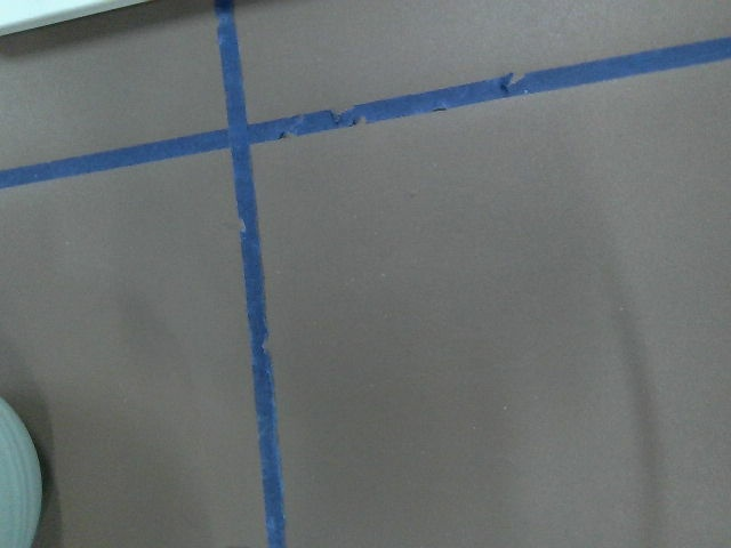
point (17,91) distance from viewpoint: 28.4 centimeters.
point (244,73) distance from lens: 26.4 centimeters.
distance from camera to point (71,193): 27.6 centimeters.
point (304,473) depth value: 24.9 centimeters.
